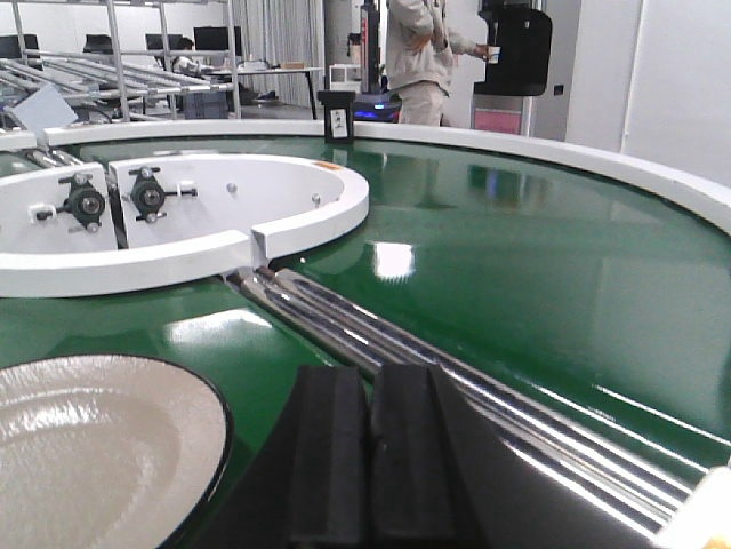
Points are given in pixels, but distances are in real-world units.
Give me the direct distance from point x=46, y=445 to point x=407, y=209. A rough figure will do. -> Roughly 0.64 m.
Point to a pale plate-like disk, then give the depth in meters. -> x=93, y=447, 0.35 m
